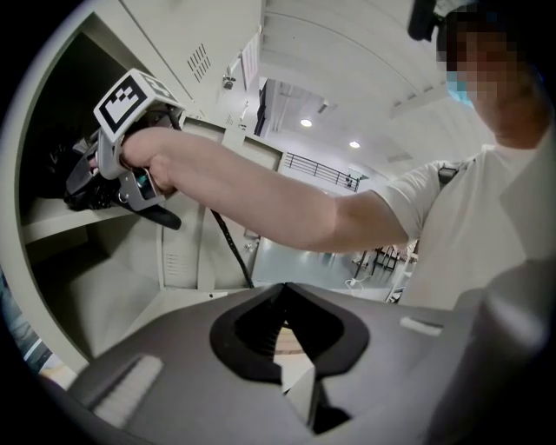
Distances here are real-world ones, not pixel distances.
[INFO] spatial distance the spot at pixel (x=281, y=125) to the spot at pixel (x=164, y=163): 637cm
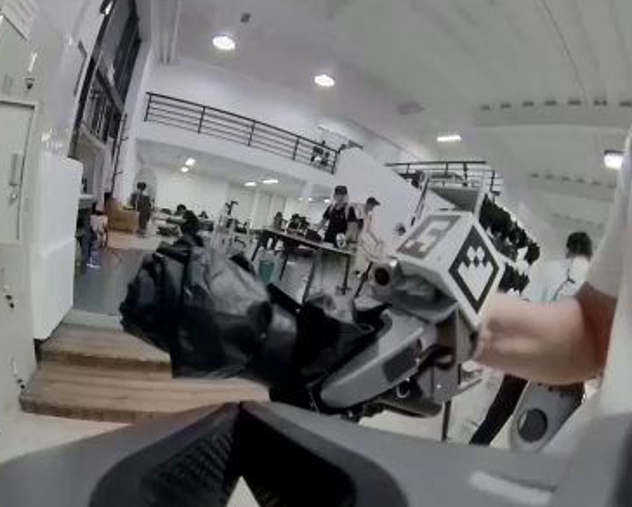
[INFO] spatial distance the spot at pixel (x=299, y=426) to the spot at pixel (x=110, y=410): 137cm
